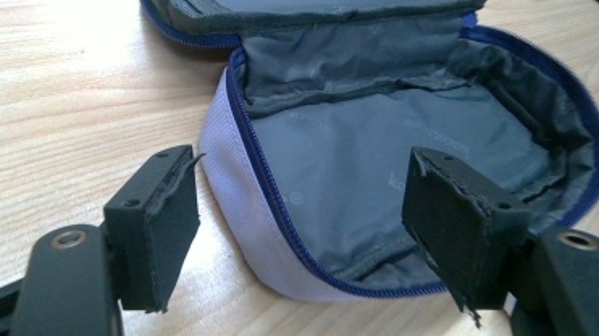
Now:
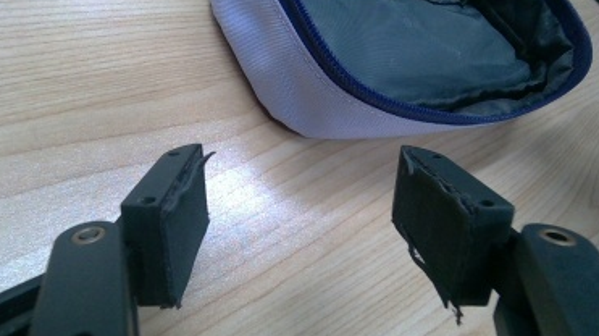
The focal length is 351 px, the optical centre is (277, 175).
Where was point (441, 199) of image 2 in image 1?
on the gripper
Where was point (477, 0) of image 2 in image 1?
[485, 80]
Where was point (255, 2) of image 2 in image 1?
[236, 171]
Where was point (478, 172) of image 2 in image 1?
hidden
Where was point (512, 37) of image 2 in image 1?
[526, 119]
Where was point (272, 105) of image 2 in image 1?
[259, 272]
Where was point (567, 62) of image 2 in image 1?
[588, 159]
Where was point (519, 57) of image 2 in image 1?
[535, 141]
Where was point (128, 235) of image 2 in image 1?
on the gripper
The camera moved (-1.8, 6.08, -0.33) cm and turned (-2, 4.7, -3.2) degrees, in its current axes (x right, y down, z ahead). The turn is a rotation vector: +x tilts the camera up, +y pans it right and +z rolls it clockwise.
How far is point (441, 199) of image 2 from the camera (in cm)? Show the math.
In image 1: it moves with the camera, so can't triangulate
Depth by eye ≈ 7.5 cm
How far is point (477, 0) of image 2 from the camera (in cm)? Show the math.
In image 1: (485, 80)
Lens distortion: small
Corrected for the turn = (485, 80) rotated by (2, -4.7, 3.2) degrees = (455, 82)
Parallax in y = 82 - 0 = 82 px
Pixels from centre = 82 - 175 = -93 px
Depth = (focal length * move down - pixels from centre * move ahead) / parallax = (351 * 6.08 - (-93) * (-0.33)) / 82 = (2134.08 - 30.69) / 82 = 2103.39 / 82 = 25.7 cm
